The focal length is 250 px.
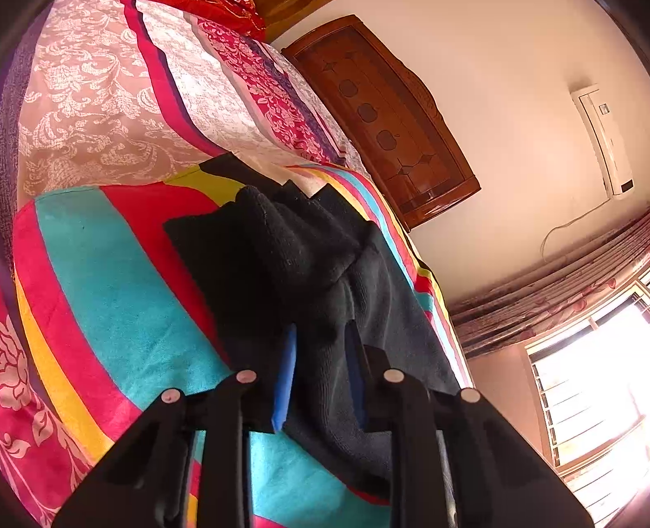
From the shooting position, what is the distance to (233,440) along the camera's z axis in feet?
0.163

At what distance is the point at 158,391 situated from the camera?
108 mm

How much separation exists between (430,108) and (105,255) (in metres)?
1.770

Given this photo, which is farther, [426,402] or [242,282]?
[242,282]

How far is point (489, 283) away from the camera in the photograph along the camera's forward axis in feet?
5.446

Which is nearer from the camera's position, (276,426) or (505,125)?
(276,426)

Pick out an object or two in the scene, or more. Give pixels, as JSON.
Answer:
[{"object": "bright window", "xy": [591, 386]}]

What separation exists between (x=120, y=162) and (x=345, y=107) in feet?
5.100

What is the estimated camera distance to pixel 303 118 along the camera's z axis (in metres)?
1.013

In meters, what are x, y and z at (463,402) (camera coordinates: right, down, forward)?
(0.042, 0.042, 0.060)

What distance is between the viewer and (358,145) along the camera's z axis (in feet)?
4.907

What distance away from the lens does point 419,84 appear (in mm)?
1273

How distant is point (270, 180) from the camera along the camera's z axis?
253 mm

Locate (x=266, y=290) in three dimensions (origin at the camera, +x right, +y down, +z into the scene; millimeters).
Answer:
(-35, 16, 148)

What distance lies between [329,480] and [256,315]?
14.7cm

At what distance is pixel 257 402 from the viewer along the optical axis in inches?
2.71

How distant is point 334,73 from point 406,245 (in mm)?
1483

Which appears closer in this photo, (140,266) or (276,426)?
(276,426)
